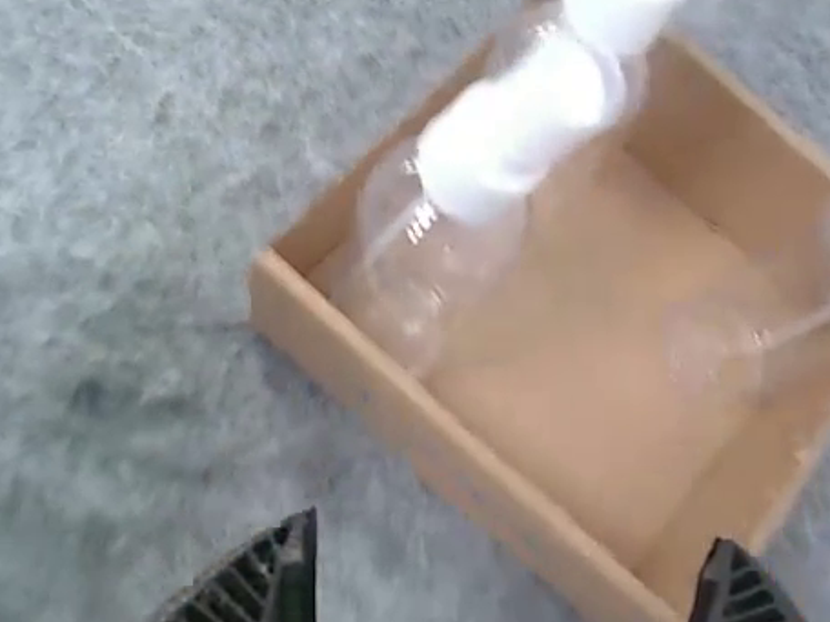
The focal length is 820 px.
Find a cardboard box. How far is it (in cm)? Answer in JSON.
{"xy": [552, 428], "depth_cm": 28.0}
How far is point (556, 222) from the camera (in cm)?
29.9
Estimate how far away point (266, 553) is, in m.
0.123
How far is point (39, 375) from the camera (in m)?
0.256
